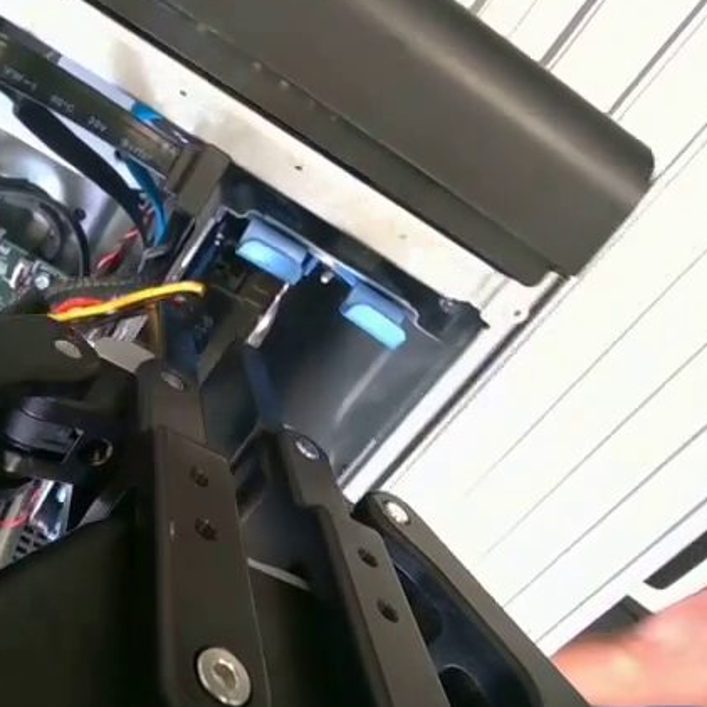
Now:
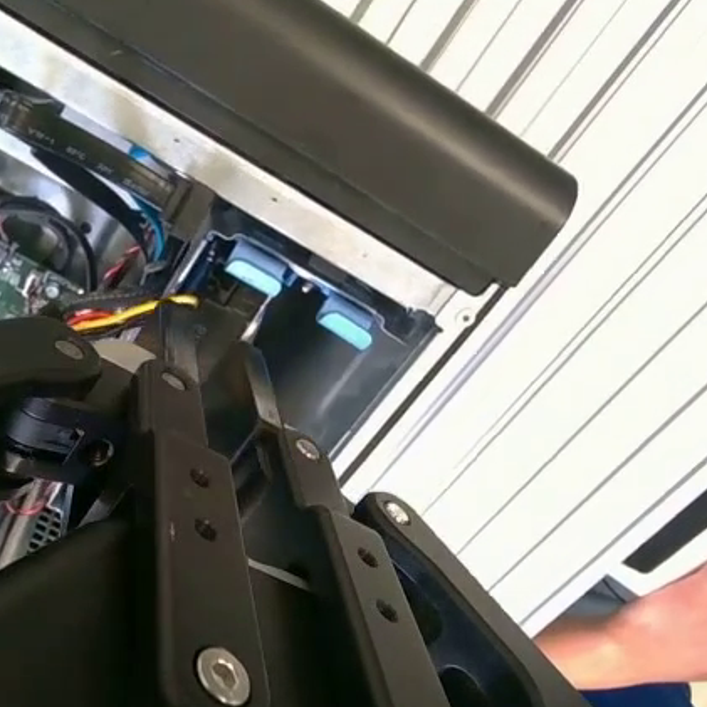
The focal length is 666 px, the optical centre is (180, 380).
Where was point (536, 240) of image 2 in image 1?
[604, 224]
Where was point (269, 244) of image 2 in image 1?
[288, 223]
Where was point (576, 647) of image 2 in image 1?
[590, 659]
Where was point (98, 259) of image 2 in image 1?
[92, 248]
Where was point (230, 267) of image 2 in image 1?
[243, 249]
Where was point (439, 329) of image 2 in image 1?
[484, 326]
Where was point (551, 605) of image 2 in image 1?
[567, 623]
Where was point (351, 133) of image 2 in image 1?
[392, 89]
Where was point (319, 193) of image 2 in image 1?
[352, 161]
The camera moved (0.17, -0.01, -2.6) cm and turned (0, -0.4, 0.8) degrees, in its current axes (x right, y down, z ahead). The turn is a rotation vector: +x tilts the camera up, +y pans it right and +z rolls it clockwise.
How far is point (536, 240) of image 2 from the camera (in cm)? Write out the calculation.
In image 1: (604, 224)
Lens distortion: small
With the camera's turn undone = (604, 224) rotated by (0, 0.4, -0.8) degrees = (608, 217)
Disparity in x = 608 - 536 = 72 px
Pixels from centre = 608 - 180 = 428 px
Depth = (focal length * move right - pixels from centre * move ahead) / disparity = (666 * 0.17 - 428 * (-2.6)) / 72 = (113.22 - (-1112.8)) / 72 = 1226.02 / 72 = 17.0 cm
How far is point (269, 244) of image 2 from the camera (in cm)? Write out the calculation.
In image 1: (288, 223)
Lens distortion: small
With the camera's turn undone = (288, 223) rotated by (0, 0.4, -0.8) degrees = (291, 221)
Disparity in y = 221 - 244 = -23 px
Pixels from centre = 221 - 380 = -159 px
Depth = (focal length * move down - pixels from centre * move ahead) / disparity = (666 * (-0.01) - (-159) * (-2.6)) / (-23) = (-6.66 - 413.4) / (-23) = -420.06 / (-23) = 18.3 cm
